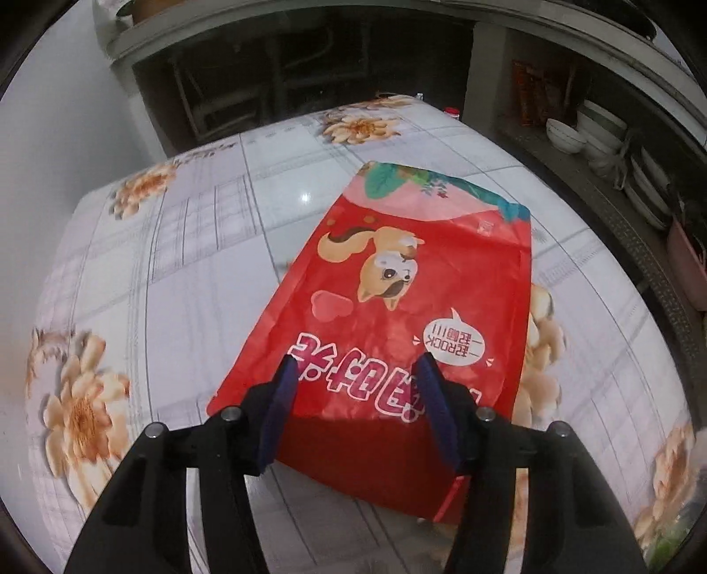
The range from the camera to the spot at x=393, y=407 is one hundred twelve millimetres.
The range from the camera to the spot at x=310, y=264 is one hundred fifty-five millimetres.
The range from the camera to the spot at x=359, y=469 is ninety-nine millimetres.
The range from the camera to the spot at x=439, y=186 is one hundred eighty-two millimetres.
The range from the camera to the spot at x=157, y=370 is one hundred twenty-seven millimetres.
The range from the camera to the spot at x=180, y=439 is sixty-seven millimetres.
